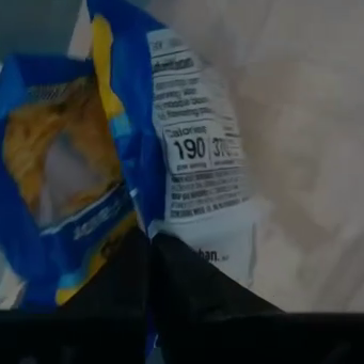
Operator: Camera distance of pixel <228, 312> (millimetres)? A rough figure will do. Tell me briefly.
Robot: Depth: 59 millimeters.
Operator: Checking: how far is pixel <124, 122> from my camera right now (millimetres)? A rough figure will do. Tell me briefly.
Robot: About 101 millimeters.
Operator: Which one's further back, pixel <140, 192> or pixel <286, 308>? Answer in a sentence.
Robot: My answer is pixel <286, 308>.
